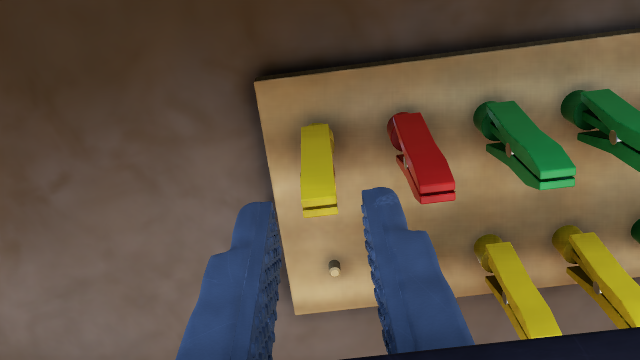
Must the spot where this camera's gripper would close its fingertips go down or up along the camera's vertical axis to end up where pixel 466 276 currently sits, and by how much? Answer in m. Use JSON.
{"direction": "down", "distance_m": 0.038}

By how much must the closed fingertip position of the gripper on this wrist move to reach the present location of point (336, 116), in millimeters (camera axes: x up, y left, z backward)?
(43, -7, -73)

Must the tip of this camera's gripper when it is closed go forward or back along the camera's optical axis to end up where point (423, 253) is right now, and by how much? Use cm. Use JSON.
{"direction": "back", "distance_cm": 4.3}

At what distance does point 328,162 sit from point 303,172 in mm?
11

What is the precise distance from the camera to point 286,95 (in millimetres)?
232

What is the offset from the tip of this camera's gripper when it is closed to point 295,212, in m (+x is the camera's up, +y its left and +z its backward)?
(-0.003, 0.012, -0.093)

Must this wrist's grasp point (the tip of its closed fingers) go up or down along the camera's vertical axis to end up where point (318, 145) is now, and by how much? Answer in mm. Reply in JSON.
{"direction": "up", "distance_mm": 27}

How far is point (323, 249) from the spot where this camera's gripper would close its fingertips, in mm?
104

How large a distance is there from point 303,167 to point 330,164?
1.0 cm

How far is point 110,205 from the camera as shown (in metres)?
0.26

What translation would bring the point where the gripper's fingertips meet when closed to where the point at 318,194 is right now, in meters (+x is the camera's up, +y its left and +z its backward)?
(0.009, 0.001, -0.011)

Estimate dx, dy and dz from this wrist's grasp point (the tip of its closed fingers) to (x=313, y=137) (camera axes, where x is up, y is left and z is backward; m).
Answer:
(0.031, 0.003, -0.050)

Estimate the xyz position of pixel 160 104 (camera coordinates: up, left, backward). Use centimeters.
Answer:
(3.6, 7.5, -24.3)

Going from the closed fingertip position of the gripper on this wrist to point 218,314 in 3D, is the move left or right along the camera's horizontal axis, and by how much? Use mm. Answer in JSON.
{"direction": "left", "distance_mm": 21}

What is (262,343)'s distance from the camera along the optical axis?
11.1 centimetres

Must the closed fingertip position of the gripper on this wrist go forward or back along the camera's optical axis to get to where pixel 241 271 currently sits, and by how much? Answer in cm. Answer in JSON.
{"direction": "back", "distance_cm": 4.1}

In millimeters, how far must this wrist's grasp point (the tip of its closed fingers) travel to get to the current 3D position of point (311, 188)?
18

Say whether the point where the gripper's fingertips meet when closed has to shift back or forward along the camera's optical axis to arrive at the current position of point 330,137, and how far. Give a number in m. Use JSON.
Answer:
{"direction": "forward", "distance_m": 0.064}

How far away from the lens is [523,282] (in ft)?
0.74

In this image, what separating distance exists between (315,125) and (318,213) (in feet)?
0.19
